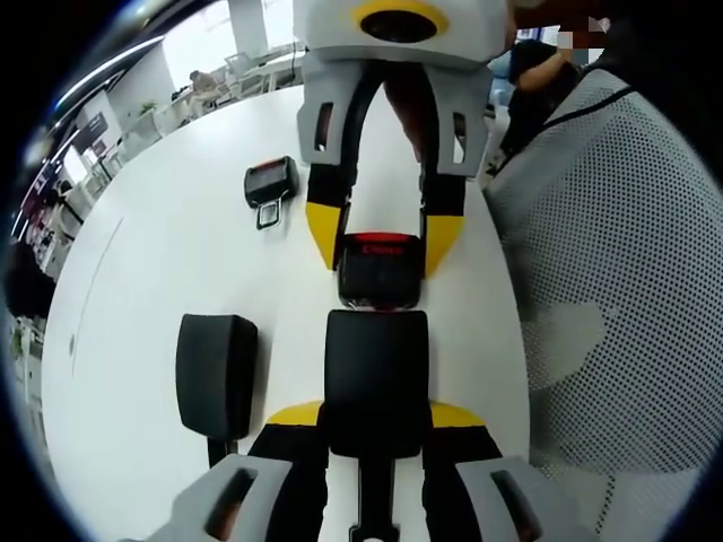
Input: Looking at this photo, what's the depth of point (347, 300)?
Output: 15.1 centimeters
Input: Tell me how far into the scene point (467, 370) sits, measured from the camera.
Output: 13.9 centimeters
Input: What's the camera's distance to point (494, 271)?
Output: 17.0 centimeters
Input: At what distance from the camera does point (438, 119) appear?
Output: 9.8 centimeters
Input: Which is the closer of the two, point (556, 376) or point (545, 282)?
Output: Point (556, 376)
